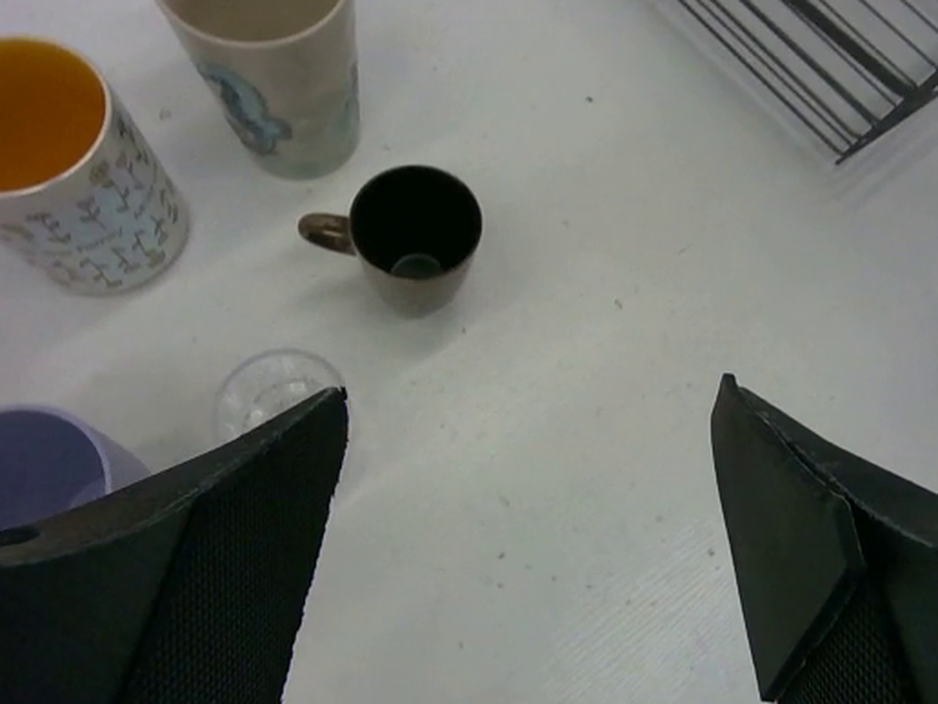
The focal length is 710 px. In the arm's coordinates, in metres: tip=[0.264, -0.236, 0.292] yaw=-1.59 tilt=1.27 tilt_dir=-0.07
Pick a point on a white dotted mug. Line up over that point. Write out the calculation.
White dotted mug: pixel (48, 148)
Spot straight below the gripper: (472, 560)
Error right in the picture ≈ -0.230 m
Error up in the picture ≈ 0.191 m
Picture right, in the arm's axes = (cos(yaw), sin(yaw)) = (cos(-1.59), sin(-1.59)) = (-0.019, -1.000)
Picture up, in the arm's axes = (-sin(yaw), cos(yaw)) = (1.000, -0.019)
Move = error right · picture right + error up · picture up = -0.230 · (-0.019, -1.000) + 0.191 · (1.000, -0.019) = (0.195, 0.226) m
Target = tip + move = (0.264, -0.236) + (0.195, 0.226) = (0.459, -0.010) m
Distance to move = √(0.195² + 0.226²) = 0.298 m
Already lined up (within 0.02 m)? 0.298 ≥ 0.02, so no
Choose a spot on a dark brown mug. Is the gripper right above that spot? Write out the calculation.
Dark brown mug: pixel (415, 233)
Spot straight below the gripper: (472, 560)
Error right in the picture ≈ -0.044 m
Error up in the picture ≈ 0.180 m
Picture right, in the arm's axes = (cos(yaw), sin(yaw)) = (cos(-1.59), sin(-1.59)) = (-0.019, -1.000)
Picture up, in the arm's axes = (-sin(yaw), cos(yaw)) = (1.000, -0.019)
Move = error right · picture right + error up · picture up = -0.044 · (-0.019, -1.000) + 0.180 · (1.000, -0.019) = (0.181, 0.041) m
Target = tip + move = (0.264, -0.236) + (0.181, 0.041) = (0.445, -0.195) m
Distance to move = √(0.181² + 0.041²) = 0.186 m
Lined up (within 0.02 m)? 0.186 ≥ 0.02, so no
